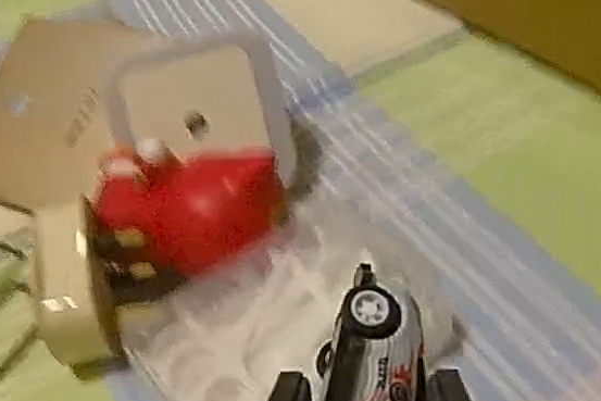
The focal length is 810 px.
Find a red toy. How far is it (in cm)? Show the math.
Position in the image: (173, 213)
Endpoints: (188, 160), (188, 276)
Apparent span = 276 - 160 = 116 px
Real span ≈ 3.7 cm
Distance from the camera = focal length × real span / apparent span = 810 × 3.7 / 116 = 25.8 cm
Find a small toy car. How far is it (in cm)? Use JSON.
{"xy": [372, 365], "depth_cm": 14.2}
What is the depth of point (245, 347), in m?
0.223
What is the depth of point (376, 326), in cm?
14.7
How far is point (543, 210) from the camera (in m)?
0.281
